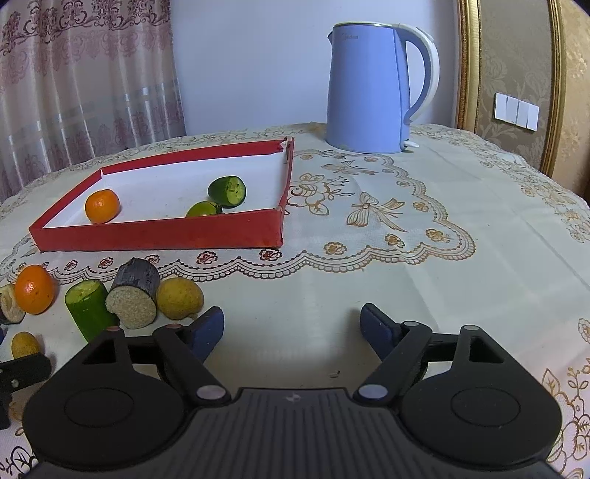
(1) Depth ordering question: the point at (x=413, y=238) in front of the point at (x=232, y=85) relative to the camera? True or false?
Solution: true
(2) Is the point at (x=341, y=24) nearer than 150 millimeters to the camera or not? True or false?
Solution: false
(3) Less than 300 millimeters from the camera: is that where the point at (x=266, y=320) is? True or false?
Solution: true
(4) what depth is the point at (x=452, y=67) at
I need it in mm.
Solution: 669
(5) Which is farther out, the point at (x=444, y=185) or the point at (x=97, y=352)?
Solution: point at (x=444, y=185)
